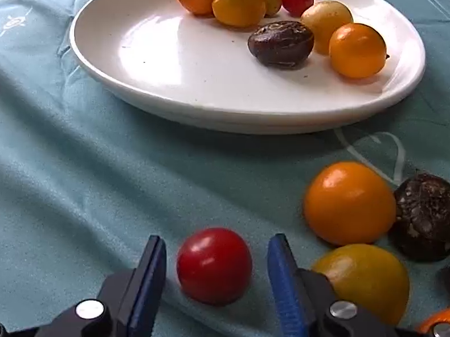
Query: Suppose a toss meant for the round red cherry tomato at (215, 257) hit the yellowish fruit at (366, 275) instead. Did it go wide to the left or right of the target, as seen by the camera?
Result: right
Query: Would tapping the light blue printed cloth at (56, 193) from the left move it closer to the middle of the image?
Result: yes
